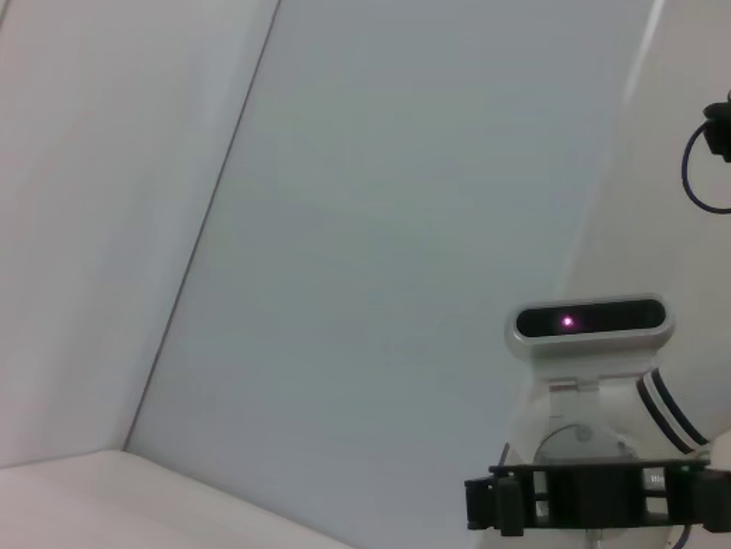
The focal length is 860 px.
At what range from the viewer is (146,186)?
80.8 centimetres

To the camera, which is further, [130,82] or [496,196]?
[496,196]

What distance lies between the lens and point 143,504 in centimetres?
78.3

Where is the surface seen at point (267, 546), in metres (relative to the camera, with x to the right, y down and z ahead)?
(-0.089, 0.248, 0.786)

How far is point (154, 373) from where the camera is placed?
37.07 inches

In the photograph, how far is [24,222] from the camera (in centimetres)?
66.4

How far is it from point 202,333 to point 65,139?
1.029ft

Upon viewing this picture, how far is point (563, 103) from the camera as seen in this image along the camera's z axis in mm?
850

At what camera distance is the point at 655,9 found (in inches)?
32.93

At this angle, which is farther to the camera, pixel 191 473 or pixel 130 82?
pixel 191 473

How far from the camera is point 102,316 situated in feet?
2.666

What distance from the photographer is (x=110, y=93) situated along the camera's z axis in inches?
27.94

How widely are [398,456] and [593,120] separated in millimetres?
386

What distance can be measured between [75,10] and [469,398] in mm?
503

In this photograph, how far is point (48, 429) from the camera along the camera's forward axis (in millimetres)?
791

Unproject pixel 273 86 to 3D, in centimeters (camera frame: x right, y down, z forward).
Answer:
(-9.9, -20.2, 92.3)

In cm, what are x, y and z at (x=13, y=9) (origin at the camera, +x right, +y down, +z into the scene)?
(-23.5, -17.8, 57.8)

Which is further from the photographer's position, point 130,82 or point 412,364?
point 412,364

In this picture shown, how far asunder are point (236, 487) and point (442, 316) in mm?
285

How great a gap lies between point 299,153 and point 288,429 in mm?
293

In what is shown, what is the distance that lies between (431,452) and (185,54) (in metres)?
0.454
